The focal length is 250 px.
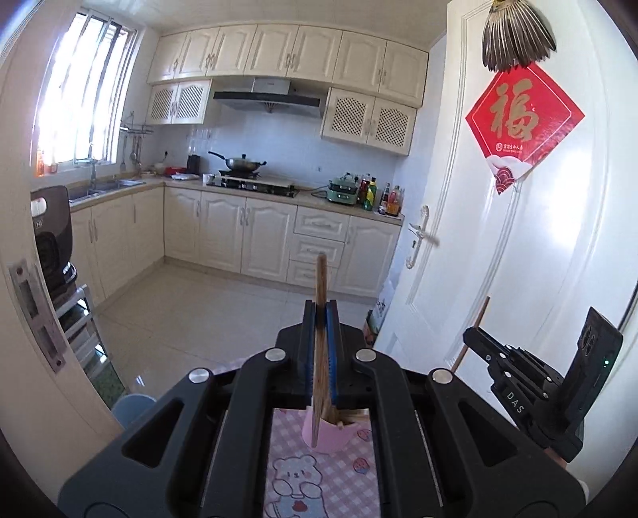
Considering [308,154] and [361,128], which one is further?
[308,154]

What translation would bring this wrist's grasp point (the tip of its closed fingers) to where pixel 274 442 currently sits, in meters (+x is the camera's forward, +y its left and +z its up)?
(0.160, 0.073, -0.275)

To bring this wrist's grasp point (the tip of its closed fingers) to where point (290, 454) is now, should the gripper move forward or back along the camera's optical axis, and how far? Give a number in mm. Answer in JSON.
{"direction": "forward", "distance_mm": 144}

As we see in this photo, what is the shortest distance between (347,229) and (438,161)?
111.5cm

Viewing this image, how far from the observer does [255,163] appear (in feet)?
6.441

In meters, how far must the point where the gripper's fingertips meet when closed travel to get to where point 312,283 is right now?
1.908

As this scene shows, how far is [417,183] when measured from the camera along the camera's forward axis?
5.451 ft

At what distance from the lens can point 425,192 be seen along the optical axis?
2.788ft

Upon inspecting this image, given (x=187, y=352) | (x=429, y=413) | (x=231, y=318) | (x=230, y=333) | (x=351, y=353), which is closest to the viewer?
(x=429, y=413)

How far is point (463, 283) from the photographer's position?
603 millimetres

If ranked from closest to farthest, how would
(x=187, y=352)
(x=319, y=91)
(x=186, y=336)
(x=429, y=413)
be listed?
(x=429, y=413), (x=187, y=352), (x=186, y=336), (x=319, y=91)

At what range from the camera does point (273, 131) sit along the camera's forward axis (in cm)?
209.7

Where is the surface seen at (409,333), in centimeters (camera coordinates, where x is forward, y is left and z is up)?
(83.3, -32.9, -32.6)

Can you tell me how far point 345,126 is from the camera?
6.003 ft

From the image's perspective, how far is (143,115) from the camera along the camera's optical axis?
1.704 m

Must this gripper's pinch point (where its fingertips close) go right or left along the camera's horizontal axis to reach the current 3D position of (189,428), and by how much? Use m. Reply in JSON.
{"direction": "left", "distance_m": 0.033}

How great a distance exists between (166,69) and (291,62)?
1252 millimetres

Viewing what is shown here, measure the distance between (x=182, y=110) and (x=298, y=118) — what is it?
1.125 m

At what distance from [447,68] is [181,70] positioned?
7.101 ft

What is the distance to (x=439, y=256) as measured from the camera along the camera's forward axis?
0.744 m

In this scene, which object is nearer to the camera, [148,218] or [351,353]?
[351,353]

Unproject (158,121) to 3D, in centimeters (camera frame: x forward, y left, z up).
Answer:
(179.8, 158.8, 121.3)

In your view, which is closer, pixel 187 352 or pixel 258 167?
pixel 187 352

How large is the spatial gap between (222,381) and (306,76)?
2055 millimetres

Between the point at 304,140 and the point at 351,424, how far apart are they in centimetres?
222.3

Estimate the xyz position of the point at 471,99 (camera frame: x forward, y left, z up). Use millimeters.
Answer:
(582, -484, 471)

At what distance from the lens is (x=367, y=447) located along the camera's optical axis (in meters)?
0.302
